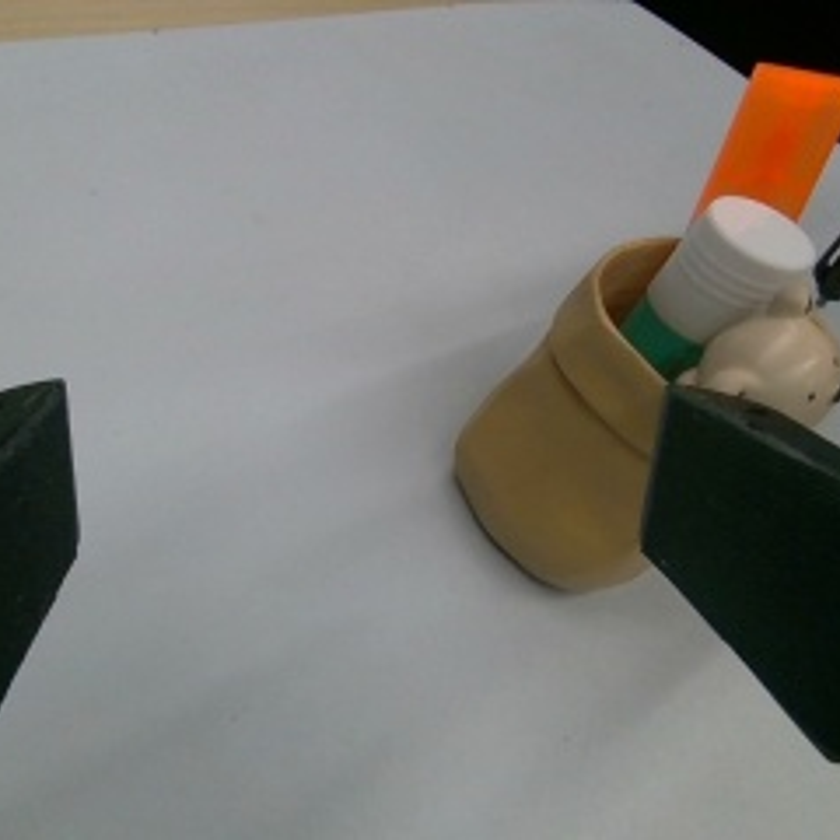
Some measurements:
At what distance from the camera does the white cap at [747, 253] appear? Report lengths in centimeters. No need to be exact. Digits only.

17

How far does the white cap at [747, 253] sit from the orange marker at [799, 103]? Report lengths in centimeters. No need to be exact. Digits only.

5

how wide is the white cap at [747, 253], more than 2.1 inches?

no

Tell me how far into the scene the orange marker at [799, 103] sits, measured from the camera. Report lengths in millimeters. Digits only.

186

